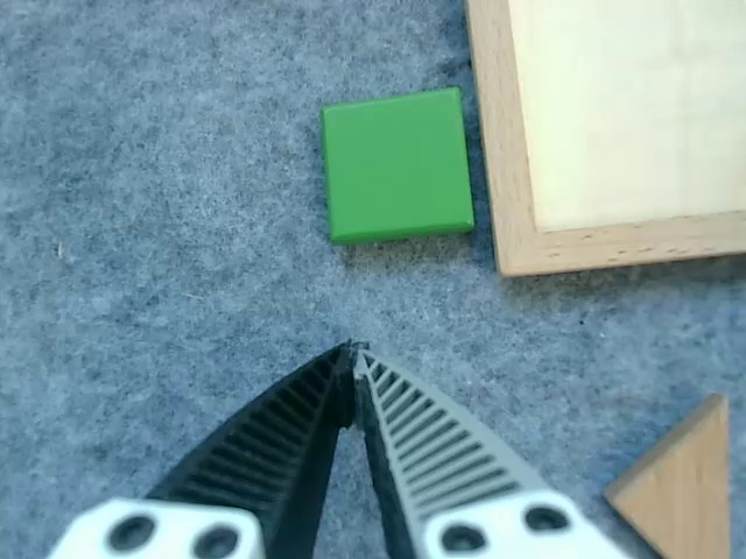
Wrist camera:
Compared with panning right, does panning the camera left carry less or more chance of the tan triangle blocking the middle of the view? less
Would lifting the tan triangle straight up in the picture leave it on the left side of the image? no
